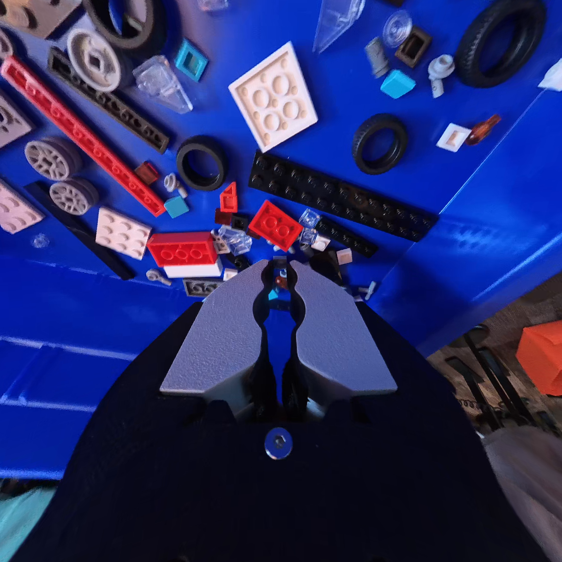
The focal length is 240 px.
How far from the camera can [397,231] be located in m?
0.124

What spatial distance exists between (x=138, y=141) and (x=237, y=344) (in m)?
0.095

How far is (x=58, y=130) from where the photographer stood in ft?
0.324

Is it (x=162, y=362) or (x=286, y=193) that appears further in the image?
(x=286, y=193)

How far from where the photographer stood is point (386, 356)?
0.072 m

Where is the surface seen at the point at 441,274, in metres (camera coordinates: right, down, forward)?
(0.078, -0.003, 0.115)

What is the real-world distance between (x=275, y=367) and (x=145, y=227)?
11.1 cm

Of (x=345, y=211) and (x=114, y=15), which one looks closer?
(x=114, y=15)

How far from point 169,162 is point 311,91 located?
0.218 ft

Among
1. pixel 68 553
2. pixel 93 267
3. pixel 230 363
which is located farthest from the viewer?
pixel 93 267

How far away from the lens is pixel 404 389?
63 millimetres

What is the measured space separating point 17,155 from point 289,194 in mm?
122

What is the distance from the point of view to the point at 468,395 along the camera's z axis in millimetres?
1759

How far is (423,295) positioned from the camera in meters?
0.124

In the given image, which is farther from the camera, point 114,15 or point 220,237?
point 220,237

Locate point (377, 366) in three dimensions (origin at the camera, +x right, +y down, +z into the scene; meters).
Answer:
(0.028, 0.025, 0.069)

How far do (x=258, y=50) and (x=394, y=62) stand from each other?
46 mm

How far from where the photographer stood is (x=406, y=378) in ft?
0.217

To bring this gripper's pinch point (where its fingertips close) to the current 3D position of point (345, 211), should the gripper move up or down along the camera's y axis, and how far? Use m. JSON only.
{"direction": "up", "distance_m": 0.025}

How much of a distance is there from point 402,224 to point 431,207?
0.015m

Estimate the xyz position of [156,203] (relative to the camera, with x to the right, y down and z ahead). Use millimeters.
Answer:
(-60, -37, 114)

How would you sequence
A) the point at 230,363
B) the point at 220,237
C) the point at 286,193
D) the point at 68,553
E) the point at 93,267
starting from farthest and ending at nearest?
1. the point at 93,267
2. the point at 220,237
3. the point at 286,193
4. the point at 230,363
5. the point at 68,553

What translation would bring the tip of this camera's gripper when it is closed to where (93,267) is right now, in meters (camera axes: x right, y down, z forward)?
(-0.120, 0.001, 0.009)

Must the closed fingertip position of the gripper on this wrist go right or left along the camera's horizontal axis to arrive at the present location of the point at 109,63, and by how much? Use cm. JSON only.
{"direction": "left", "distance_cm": 5.6}

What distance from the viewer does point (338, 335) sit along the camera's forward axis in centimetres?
8.0

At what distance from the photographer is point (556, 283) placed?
0.855ft

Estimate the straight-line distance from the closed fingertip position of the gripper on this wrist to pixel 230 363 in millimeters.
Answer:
82
